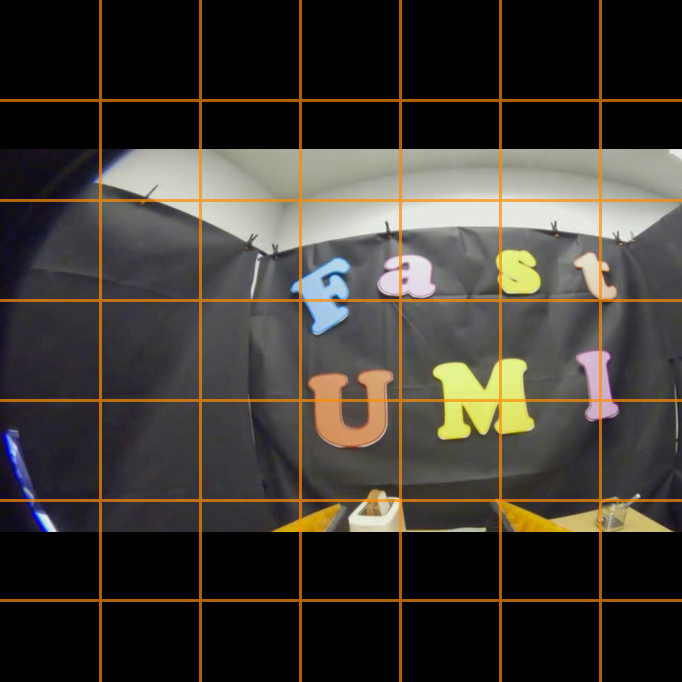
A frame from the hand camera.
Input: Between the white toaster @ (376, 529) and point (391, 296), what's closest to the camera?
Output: white toaster @ (376, 529)
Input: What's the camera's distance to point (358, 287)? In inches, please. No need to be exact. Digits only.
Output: 45
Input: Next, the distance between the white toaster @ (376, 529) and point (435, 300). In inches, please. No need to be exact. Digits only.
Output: 35
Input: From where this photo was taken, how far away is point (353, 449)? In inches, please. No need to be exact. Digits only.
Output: 36
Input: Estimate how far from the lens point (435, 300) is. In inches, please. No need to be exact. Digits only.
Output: 40
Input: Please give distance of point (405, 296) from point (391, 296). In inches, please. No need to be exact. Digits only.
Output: 2
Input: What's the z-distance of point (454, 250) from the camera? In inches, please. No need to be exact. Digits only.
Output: 43
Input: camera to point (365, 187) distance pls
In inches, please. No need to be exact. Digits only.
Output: 64
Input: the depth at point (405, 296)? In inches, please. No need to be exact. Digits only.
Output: 42
